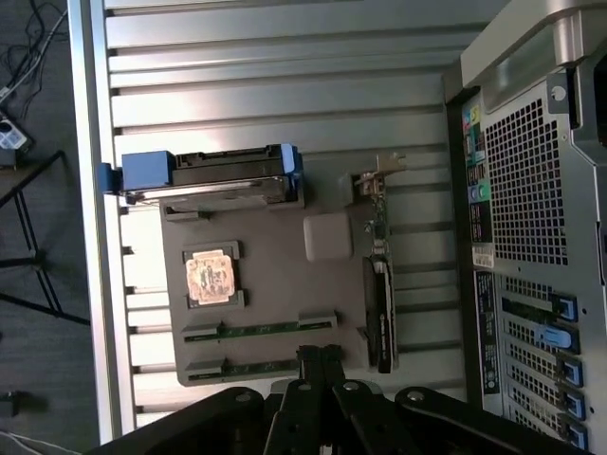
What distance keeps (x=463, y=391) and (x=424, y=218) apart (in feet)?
0.58

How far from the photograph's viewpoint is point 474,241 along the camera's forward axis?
0.35 metres

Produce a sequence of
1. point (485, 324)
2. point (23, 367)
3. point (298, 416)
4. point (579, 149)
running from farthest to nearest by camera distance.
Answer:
point (23, 367) → point (485, 324) → point (579, 149) → point (298, 416)

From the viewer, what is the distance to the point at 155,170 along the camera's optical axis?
0.693ft

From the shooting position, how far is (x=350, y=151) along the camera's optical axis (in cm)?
37.5

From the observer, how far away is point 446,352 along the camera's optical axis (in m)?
0.37

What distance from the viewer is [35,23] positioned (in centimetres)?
120.4

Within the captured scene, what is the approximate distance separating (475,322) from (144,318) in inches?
12.79

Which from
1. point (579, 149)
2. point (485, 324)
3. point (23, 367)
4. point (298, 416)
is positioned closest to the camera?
point (298, 416)

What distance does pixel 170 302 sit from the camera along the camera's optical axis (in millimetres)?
363

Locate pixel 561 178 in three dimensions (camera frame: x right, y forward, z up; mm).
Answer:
(162, 231, 33)

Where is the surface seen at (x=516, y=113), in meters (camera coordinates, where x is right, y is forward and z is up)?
(0.158, 0.273, 0.088)

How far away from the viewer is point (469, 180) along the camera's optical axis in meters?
0.35

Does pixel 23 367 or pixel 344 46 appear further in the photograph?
pixel 23 367

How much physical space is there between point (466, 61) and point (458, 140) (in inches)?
2.87

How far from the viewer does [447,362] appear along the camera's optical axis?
14.65 inches

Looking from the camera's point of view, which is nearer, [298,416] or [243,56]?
[298,416]

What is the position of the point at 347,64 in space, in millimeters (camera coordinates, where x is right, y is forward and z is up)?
(45, 375, 169)

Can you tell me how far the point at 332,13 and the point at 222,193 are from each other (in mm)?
253

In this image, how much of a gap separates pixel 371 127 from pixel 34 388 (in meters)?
1.39

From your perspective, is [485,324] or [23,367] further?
[23,367]

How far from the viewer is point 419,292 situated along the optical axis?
37.5 centimetres

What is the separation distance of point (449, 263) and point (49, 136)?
131.5 centimetres
